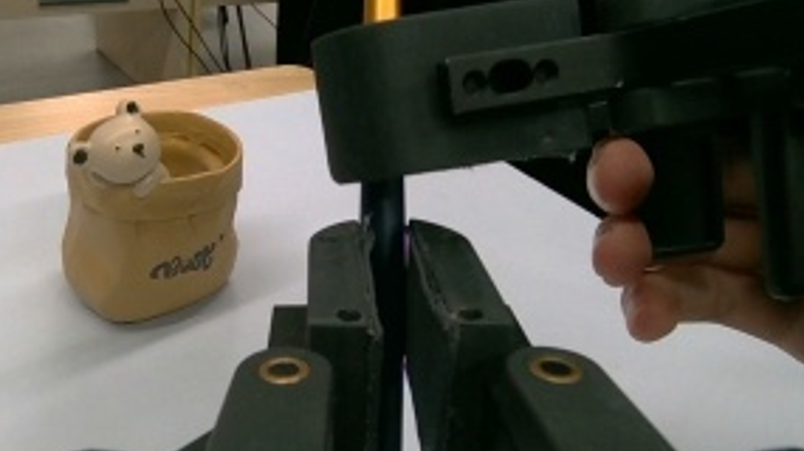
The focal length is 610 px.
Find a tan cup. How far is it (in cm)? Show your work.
Position in the image: (148, 246)
Edges: (69, 217), (232, 217)
Size in the image = 232 − 69 = 163 px
Physical size ≈ 7.2 cm
Distance from the camera = focal length × physical size ÷ size in the image = 610 × 7.2 ÷ 163 = 26.9 cm
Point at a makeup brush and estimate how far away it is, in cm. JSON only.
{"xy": [382, 1], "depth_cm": 9.4}
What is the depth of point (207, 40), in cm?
166.5
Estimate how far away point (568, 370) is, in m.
0.069
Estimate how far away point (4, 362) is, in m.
0.260
